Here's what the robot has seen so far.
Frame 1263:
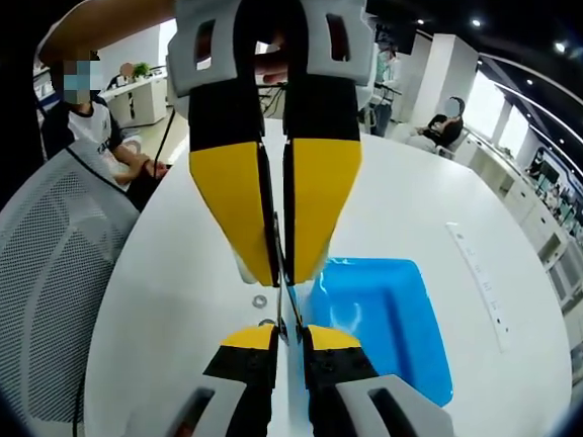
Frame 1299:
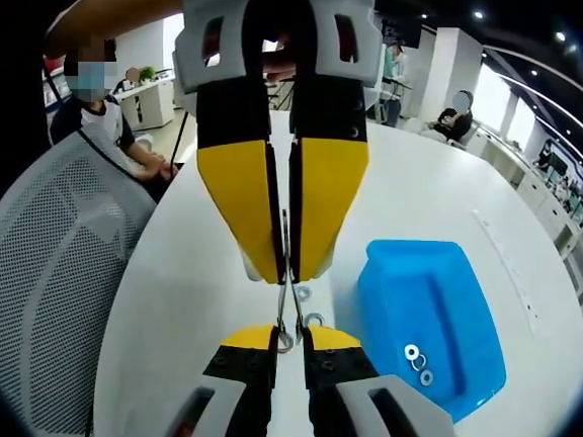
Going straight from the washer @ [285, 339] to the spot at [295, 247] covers 0.126 m.
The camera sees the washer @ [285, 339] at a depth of 0.156 m.
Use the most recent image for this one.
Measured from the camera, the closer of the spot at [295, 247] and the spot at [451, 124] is the spot at [295, 247].
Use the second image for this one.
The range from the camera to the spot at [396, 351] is 0.110 m.
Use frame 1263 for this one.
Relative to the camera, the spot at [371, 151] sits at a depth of 0.567 m.
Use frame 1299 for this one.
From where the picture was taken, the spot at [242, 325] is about 0.162 m away.
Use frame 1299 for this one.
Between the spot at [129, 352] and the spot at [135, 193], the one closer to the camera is the spot at [129, 352].
